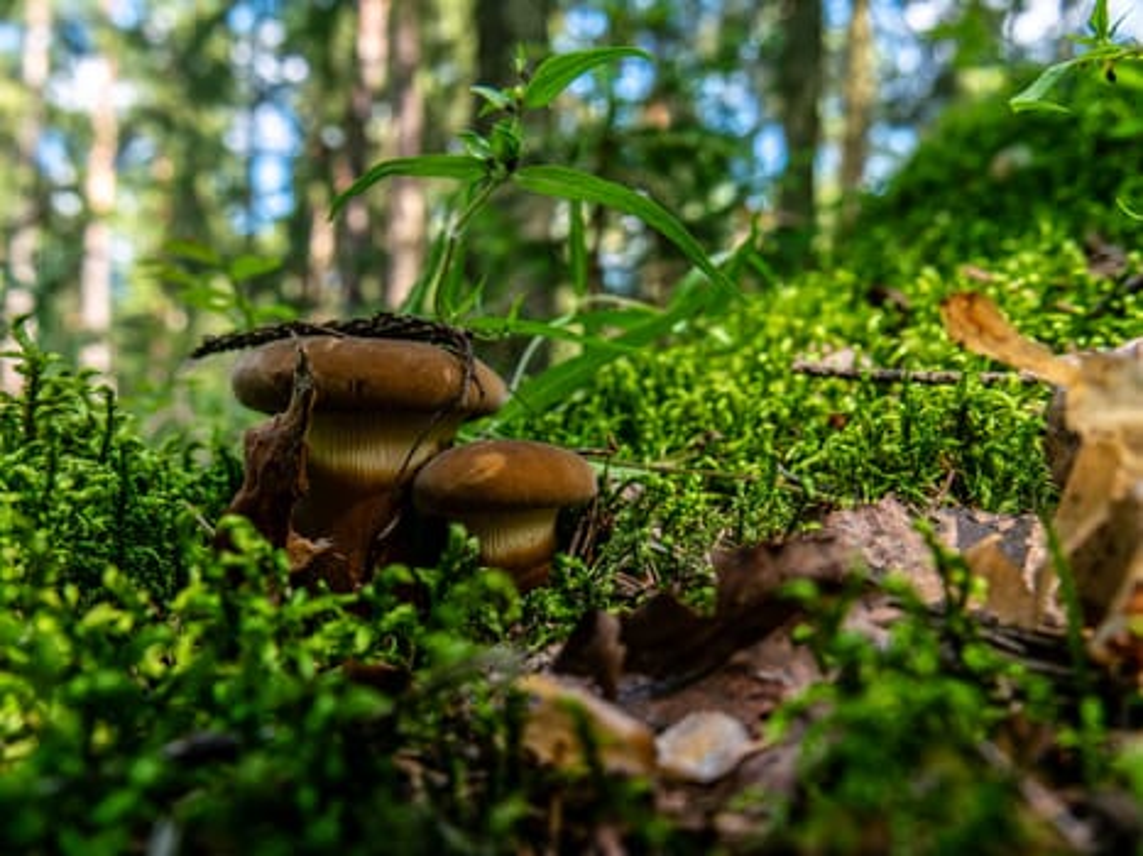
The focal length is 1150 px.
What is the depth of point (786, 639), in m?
0.26
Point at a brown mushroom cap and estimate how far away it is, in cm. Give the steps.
Position in the image: (368, 377)
Opposite edges: (236, 370), (502, 382)
Size in the image = √((502 − 236)² + (382 − 370)²) = 266 px
Actual size ≈ 7.5 cm
Distance = focal length × actual size / size in the image = 1150 × 7.5 / 266 = 32.4 cm
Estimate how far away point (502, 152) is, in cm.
35.0
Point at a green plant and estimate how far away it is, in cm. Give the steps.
Position in the image: (559, 184)
Opposite edges: (476, 91), (637, 346)
Size in the image = √((637 − 476)² + (346 − 91)²) = 302 px
Actual size ≈ 9.6 cm
Distance = focal length × actual size / size in the image = 1150 × 9.6 / 302 = 36.6 cm
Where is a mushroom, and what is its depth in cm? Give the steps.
Position in the image: (365, 429)
Opposite edges: (331, 585), (405, 341)
Size in the image = √((405 − 331)² + (585 − 341)²) = 255 px
Actual size ≈ 7.5 cm
Distance = focal length × actual size / size in the image = 1150 × 7.5 / 255 = 33.8 cm
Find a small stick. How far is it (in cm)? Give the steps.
Position in the image: (909, 375)
Opposite edges: (791, 368), (1038, 380)
Size in the image = √((1038 − 791)² + (380 − 368)²) = 247 px
Actual size ≈ 8.4 cm
Distance = focal length × actual size / size in the image = 1150 × 8.4 / 247 = 39.1 cm
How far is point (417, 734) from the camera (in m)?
0.23
